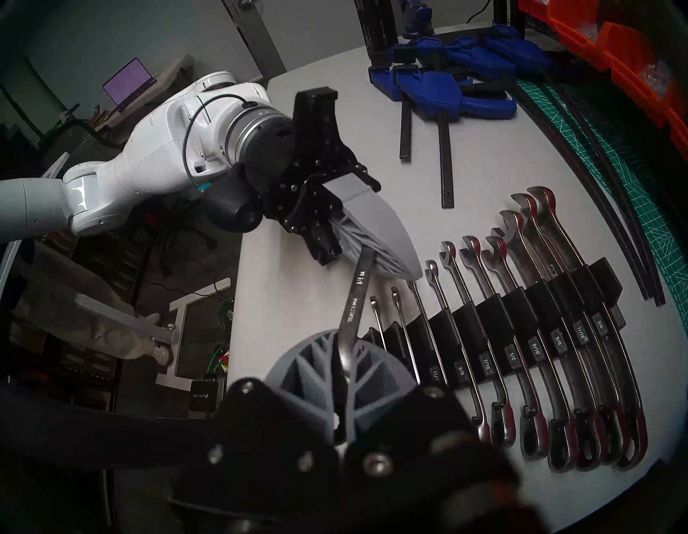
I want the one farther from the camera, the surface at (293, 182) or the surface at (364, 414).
the surface at (293, 182)
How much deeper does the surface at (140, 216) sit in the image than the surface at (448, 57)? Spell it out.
one hundred thirty-nine centimetres
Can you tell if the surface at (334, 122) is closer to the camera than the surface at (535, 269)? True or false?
true
